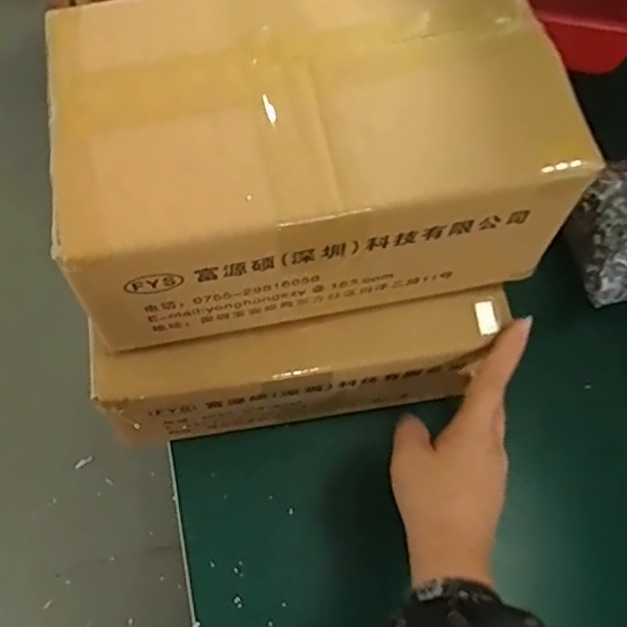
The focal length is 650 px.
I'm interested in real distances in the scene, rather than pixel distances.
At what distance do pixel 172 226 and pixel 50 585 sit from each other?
41.26 inches

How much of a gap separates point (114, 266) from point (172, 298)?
0.143 feet

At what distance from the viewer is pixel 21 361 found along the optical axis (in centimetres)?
124.3

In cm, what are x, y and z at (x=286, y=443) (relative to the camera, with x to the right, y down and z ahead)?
(-2.1, 9.4, 46.9)

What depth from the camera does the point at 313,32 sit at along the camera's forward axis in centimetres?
34.3

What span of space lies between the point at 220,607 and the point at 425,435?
7.20 inches

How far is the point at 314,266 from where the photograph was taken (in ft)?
1.111

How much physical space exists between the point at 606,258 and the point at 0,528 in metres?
1.126

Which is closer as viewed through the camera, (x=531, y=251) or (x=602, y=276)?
(x=531, y=251)

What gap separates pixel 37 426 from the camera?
47.99 inches

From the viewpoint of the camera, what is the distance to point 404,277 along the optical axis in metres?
0.373

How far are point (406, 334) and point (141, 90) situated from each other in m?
0.209

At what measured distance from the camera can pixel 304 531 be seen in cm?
44.9

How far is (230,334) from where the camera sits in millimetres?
397

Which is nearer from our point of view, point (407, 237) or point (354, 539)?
point (407, 237)

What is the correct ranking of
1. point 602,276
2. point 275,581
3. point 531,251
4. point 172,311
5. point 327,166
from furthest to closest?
point 602,276, point 275,581, point 531,251, point 172,311, point 327,166

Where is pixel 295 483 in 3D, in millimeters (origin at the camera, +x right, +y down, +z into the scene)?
(-14, 121, 461)

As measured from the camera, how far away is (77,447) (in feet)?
3.960

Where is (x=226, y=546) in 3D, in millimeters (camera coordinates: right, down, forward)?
(-61, 163, 444)

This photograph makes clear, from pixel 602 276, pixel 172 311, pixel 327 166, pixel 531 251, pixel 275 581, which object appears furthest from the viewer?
pixel 602 276

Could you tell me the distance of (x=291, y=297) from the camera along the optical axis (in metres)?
0.364

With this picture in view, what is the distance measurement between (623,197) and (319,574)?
1.179ft

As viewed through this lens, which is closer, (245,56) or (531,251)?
(245,56)
